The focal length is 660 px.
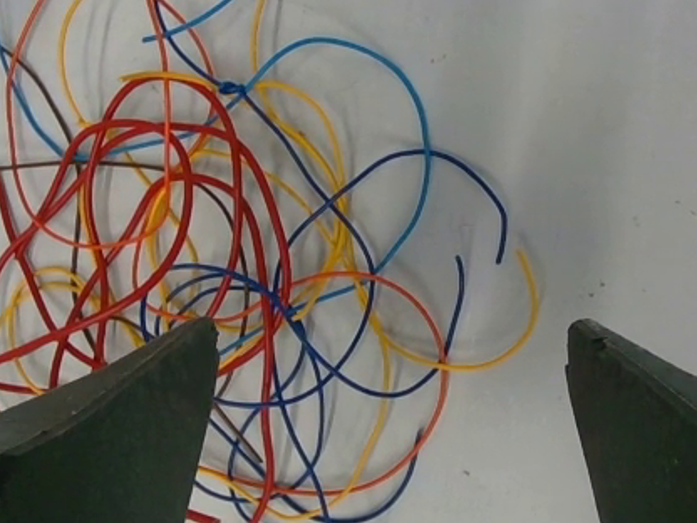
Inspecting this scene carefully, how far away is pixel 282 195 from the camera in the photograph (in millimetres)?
262

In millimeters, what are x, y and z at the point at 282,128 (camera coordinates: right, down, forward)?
(-26, -52, 260)

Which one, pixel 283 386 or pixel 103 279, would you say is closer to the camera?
pixel 283 386

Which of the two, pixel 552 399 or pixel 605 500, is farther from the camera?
pixel 552 399

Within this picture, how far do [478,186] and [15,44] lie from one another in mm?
216

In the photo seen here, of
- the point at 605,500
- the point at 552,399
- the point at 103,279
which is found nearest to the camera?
the point at 605,500

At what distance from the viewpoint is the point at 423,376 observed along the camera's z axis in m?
0.250

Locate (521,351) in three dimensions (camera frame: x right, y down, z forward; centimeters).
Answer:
(6.4, 3.3, 23.7)

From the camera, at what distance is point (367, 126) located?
249 mm

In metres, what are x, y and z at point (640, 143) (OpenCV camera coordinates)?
(0.100, -0.041, 0.218)

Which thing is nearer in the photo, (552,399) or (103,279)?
(552,399)

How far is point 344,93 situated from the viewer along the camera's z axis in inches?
9.88

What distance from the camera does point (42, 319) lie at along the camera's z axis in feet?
0.995

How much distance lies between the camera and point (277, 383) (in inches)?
10.47

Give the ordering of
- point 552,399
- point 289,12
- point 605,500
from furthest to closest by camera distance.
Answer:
point 289,12 → point 552,399 → point 605,500

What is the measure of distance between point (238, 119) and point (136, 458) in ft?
0.598

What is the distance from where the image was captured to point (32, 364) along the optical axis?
312 millimetres

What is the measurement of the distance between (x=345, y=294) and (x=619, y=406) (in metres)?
0.154

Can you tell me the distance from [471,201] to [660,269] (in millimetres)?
70

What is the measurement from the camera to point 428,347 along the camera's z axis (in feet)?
0.816

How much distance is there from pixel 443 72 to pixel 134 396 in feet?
0.571

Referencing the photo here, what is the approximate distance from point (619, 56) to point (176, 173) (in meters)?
0.177

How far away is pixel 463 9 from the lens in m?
0.234
